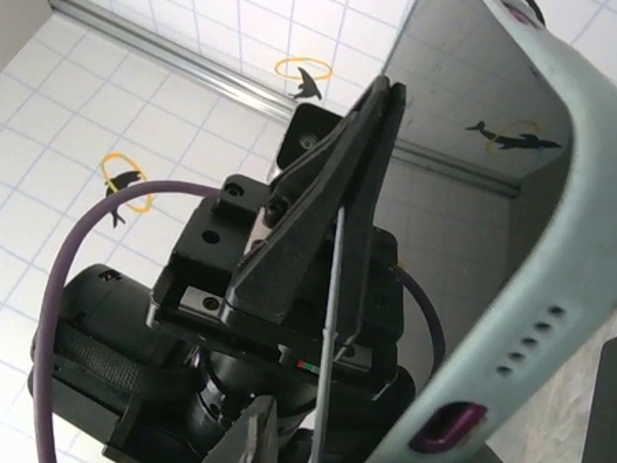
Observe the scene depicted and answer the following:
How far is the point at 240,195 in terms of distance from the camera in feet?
0.712

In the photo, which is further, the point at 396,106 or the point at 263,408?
the point at 396,106

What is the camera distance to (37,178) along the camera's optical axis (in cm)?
84.3

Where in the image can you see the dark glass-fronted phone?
(477, 76)

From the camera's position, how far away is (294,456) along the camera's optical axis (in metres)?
0.236

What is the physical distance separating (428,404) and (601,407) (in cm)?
55.7

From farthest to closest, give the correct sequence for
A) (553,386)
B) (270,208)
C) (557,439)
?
(553,386) → (557,439) → (270,208)

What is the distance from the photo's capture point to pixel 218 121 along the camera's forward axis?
905 millimetres

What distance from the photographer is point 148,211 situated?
33.24 inches

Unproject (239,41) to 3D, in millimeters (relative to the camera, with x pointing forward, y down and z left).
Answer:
(833, -294, 106)

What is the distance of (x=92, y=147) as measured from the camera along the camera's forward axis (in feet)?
2.849

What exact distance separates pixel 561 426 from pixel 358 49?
0.533m

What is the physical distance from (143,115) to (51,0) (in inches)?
10.23

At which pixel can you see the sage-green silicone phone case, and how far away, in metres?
[579,213], 0.045 metres

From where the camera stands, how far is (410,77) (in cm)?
14.5

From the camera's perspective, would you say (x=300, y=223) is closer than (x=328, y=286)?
Yes

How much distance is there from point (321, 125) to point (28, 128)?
0.770 m

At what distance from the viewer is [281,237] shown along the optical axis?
164 mm

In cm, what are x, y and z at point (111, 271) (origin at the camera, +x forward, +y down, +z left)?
(26.5, 2.0, 9.5)
